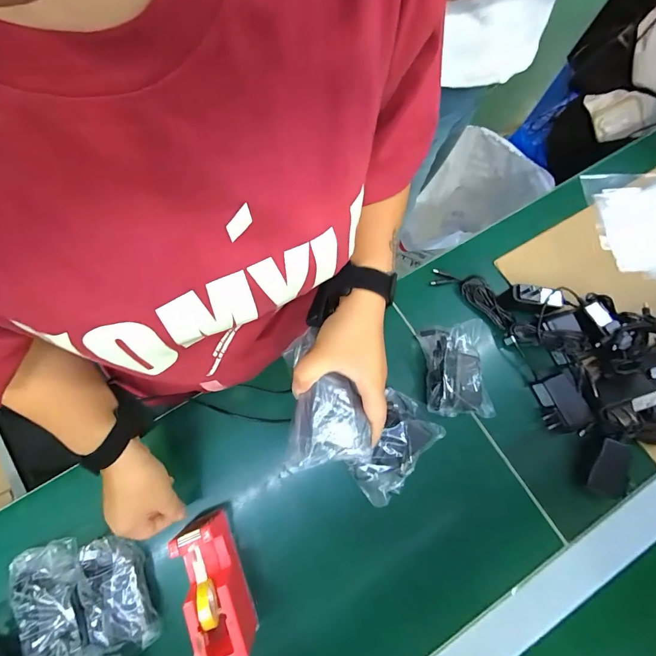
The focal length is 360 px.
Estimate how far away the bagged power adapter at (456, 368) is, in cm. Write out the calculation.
Edge pixels: (456, 324), (456, 416)
True size ≈ 12.6 cm
Size in pixels = 416 − 324 = 92 px
Distance = focal length × true size / size in pixels = 360 × 12.6 / 92 = 49.3 cm
